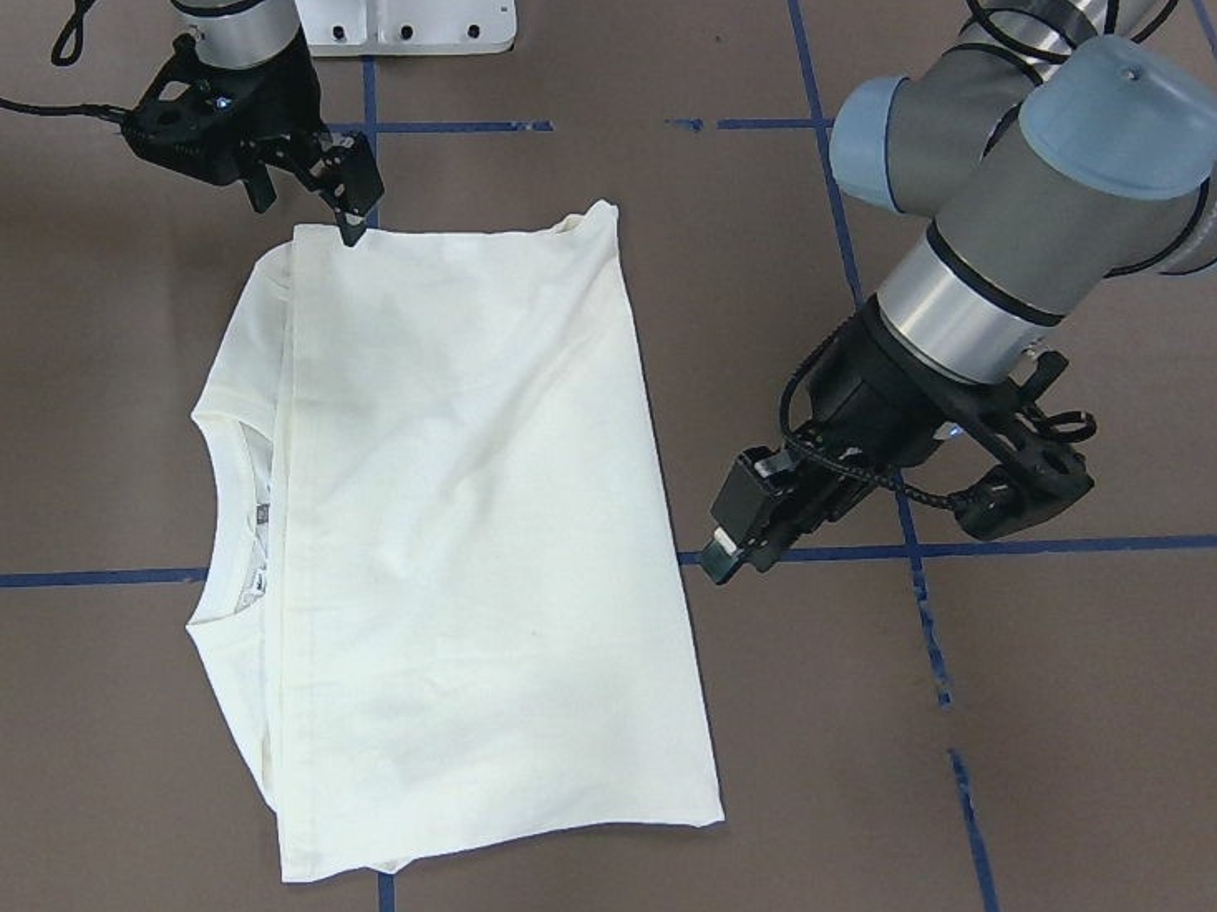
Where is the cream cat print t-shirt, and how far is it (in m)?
(445, 601), 0.815 m
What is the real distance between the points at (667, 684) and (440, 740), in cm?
16.1
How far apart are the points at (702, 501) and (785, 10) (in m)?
0.506
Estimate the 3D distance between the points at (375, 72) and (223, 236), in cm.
21.3
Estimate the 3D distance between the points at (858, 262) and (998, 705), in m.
0.372
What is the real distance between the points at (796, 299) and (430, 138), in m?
0.342
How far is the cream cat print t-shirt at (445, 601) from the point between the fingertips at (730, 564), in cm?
22.3
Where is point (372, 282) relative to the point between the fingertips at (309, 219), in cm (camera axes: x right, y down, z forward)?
4.7, 4.6, 2.7
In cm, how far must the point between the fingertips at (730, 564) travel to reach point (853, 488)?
9.1
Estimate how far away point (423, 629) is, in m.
0.805
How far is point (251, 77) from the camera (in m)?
0.731
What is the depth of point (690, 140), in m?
1.011
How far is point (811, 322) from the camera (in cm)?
93.8
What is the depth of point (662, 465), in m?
0.876
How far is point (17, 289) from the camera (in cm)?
91.9
